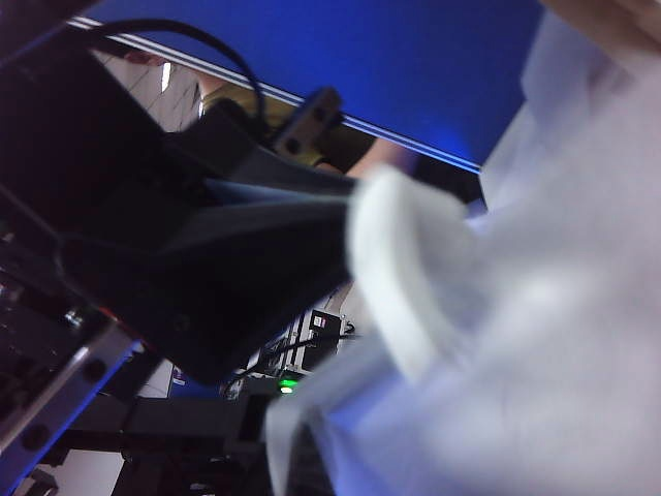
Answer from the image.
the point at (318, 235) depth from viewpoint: 0.103 metres
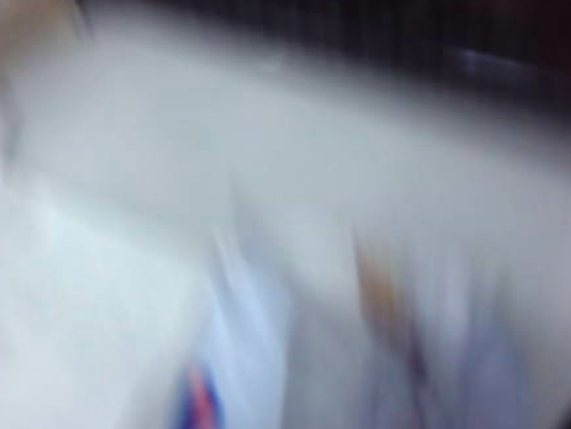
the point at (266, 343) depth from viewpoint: 0.243 metres
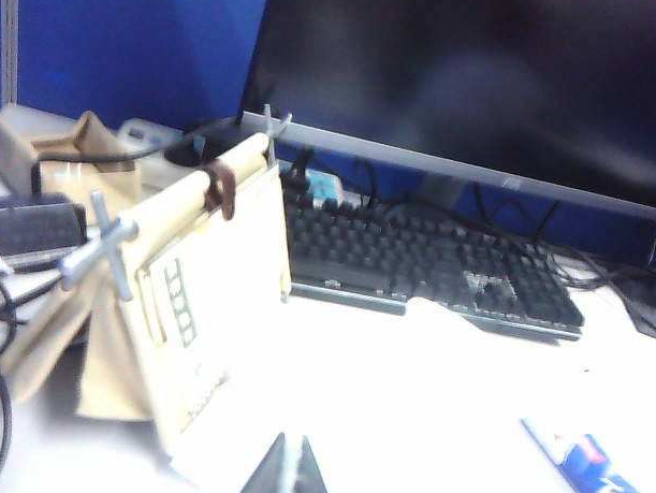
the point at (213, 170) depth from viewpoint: 0.305 metres
